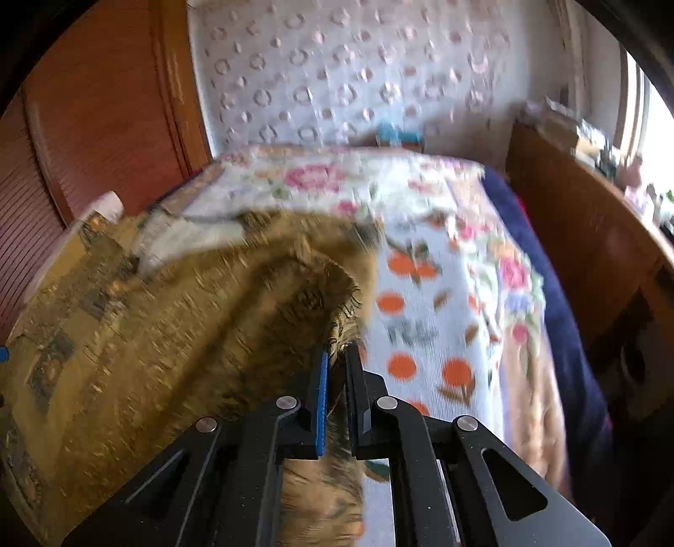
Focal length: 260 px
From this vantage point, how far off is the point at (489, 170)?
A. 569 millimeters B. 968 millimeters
B
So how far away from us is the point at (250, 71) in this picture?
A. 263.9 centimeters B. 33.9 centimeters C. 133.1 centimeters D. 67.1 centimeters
C
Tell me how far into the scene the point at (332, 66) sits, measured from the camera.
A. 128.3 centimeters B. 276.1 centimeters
A
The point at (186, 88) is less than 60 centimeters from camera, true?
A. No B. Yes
A
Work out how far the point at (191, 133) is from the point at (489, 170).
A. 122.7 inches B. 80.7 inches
B
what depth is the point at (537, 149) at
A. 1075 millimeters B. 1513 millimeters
A
